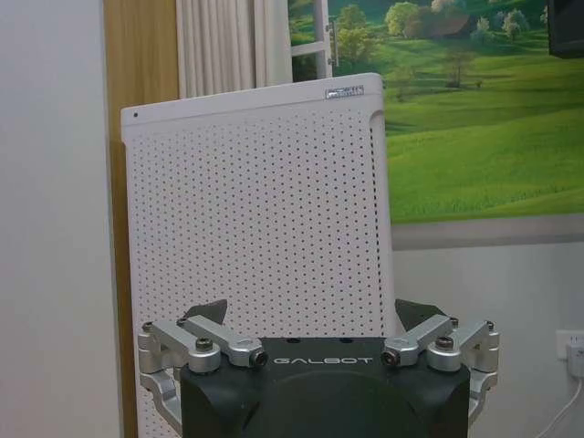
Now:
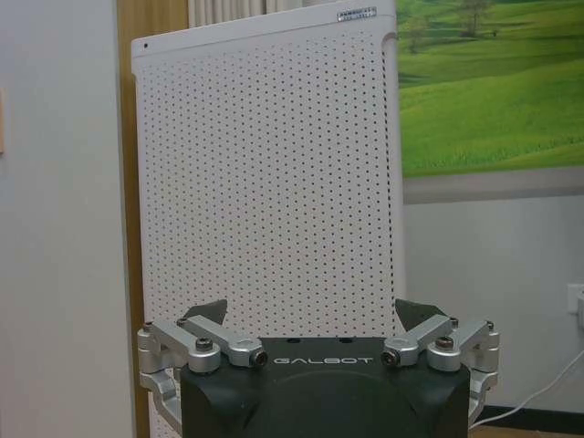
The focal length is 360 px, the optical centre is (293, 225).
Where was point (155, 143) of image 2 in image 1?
[146, 212]
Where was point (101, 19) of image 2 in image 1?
[91, 85]
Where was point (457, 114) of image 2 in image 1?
[445, 162]
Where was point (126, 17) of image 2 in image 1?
[116, 81]
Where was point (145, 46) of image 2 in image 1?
[135, 115]
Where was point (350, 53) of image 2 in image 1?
[339, 129]
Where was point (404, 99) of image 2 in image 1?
[392, 146]
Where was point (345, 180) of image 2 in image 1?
[335, 255]
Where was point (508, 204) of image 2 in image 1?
[496, 251]
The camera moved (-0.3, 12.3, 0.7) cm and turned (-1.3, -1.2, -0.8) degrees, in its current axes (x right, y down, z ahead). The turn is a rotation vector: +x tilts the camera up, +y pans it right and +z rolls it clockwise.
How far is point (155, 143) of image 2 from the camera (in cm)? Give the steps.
In image 1: (146, 212)
Lens distortion: small
With the camera's turn undone = (146, 212) rotated by (1.3, 1.2, 0.8) degrees = (155, 202)
Shift in y = 202 − 143 = 59 px
Pixels from centre = 202 − 225 = -23 px
Depth = (focal length × move down − pixels from centre × move ahead) / shift = (360 × 12.3 − (-23) × 0.7) / 59 = (4428 − (-16.1)) / 59 = 4444.1 / 59 = 75.3 cm
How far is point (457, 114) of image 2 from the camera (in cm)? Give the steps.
In image 1: (445, 162)
Lens distortion: small
With the camera's turn undone = (445, 162) rotated by (1.3, 1.2, 0.8) degrees = (456, 155)
Shift in y = 155 − 114 = 41 px
Pixels from centre = 155 − 225 = -70 px
Depth = (focal length × move down − pixels from centre × move ahead) / shift = (360 × 12.3 − (-70) × 0.7) / 41 = (4428 − (-49)) / 41 = 4477 / 41 = 109.2 cm
